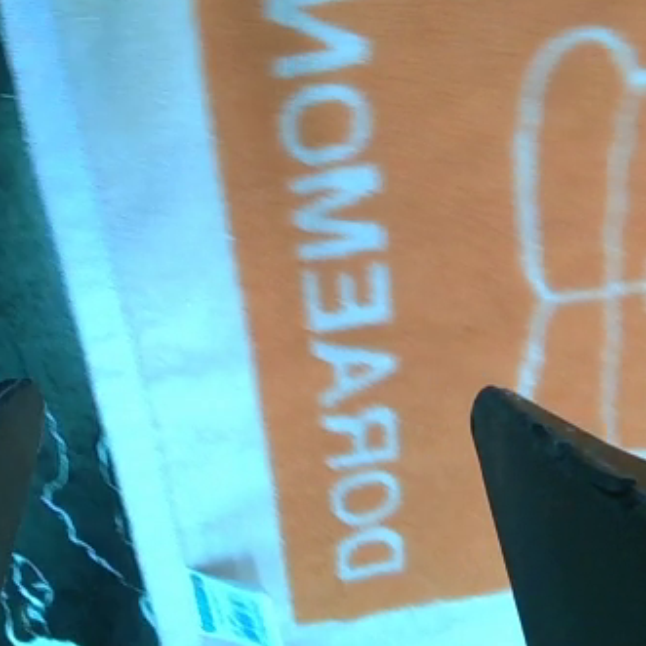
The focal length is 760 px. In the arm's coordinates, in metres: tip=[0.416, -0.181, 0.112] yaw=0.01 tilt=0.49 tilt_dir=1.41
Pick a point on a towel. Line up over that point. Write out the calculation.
Towel: pixel (416, 118)
Where the gripper would land: (232, 251)
Gap right in the picture ≈ 0.054 m
Gap up in the picture ≈ 0.041 m
Picture right, in the arm's axes = (cos(yaw), sin(yaw)) = (cos(0.01), sin(0.01)) = (1.000, 0.010)
Picture up, in the arm's axes = (-sin(yaw), cos(yaw)) = (-0.010, 1.000)
Move = gap right * picture right + gap up * picture up = 0.054 * (1.000, 0.010) + 0.041 * (-0.010, 1.000) = (0.054, 0.042) m
Target = tip + move = (0.416, -0.181) + (0.054, 0.042) = (0.470, -0.139) m
Distance to move = sqrt(0.054^2 + 0.042^2) = 0.068 m
Lined up already (within 0.02 m)? 0.068 >= 0.02, so no
